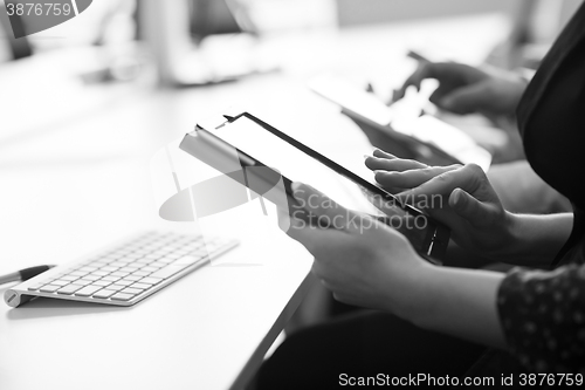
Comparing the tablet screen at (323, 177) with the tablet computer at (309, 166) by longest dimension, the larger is the tablet computer.
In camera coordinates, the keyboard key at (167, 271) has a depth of 87 cm.
